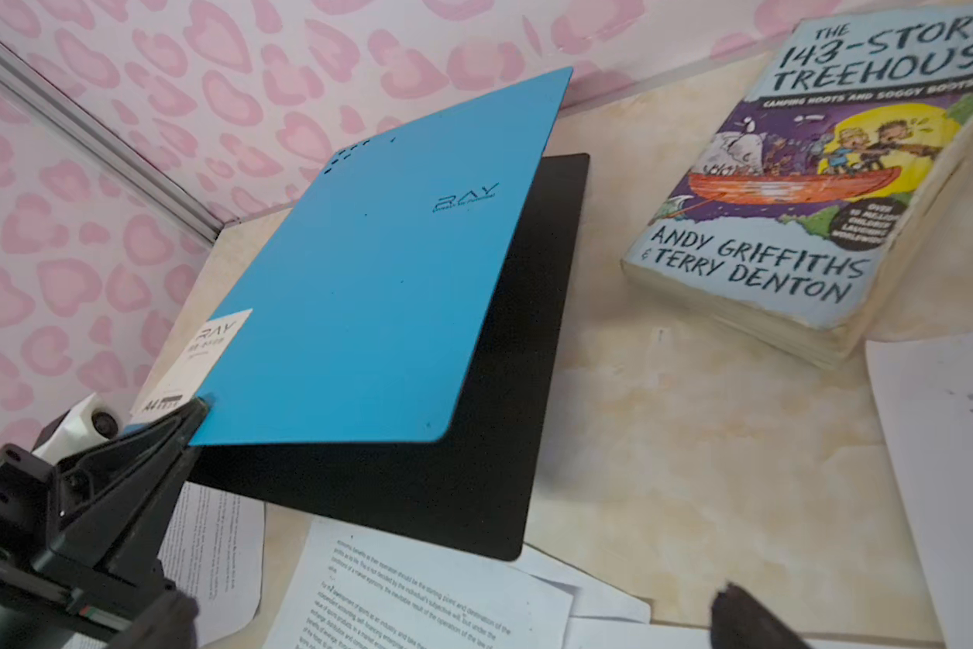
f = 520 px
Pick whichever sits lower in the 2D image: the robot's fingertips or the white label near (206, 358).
the robot's fingertips
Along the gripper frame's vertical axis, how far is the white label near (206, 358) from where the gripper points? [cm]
7.5 cm down
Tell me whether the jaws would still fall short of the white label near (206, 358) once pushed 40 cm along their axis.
no
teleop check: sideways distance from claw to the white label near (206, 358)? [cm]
14.5 cm left
